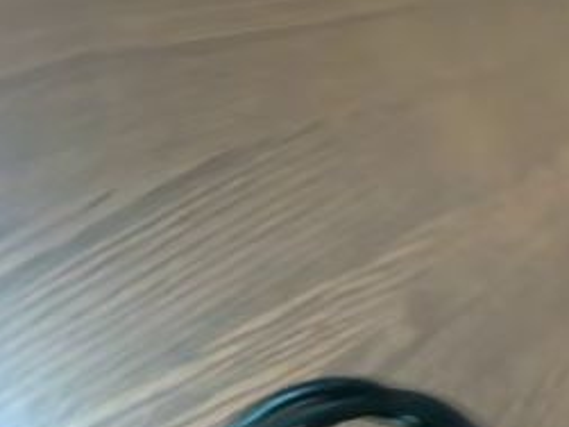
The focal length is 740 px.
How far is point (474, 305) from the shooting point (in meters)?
0.602

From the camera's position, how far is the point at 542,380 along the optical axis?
1.955 ft

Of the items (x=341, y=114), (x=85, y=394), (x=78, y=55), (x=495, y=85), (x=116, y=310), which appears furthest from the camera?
(x=495, y=85)

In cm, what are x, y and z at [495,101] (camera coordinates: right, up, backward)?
(21.7, 11.6, -74.8)

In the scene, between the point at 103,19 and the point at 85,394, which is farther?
the point at 103,19

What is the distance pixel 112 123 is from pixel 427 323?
0.270 meters

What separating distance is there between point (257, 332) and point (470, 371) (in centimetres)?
18.1

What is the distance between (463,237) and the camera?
63.5cm

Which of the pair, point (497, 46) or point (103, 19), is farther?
point (497, 46)

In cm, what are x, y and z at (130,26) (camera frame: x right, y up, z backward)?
(-10.8, 13.5, -59.0)

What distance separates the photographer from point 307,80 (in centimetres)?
64.4

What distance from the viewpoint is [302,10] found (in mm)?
682

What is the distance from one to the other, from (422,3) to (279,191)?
0.314 m

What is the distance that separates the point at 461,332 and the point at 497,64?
0.334 m

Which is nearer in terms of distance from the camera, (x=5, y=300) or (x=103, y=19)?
(x=5, y=300)

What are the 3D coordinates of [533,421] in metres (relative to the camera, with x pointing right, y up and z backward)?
(0.204, -0.170, -0.572)

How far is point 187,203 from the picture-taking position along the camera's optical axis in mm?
535

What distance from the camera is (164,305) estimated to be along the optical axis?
49.1 centimetres

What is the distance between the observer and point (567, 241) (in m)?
0.696

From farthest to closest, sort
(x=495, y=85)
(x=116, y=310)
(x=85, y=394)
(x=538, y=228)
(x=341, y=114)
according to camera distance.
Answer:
(x=495, y=85) > (x=538, y=228) > (x=341, y=114) > (x=116, y=310) > (x=85, y=394)

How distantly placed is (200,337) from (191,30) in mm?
253

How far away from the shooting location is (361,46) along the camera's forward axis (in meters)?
0.694

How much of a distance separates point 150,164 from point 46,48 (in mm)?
102
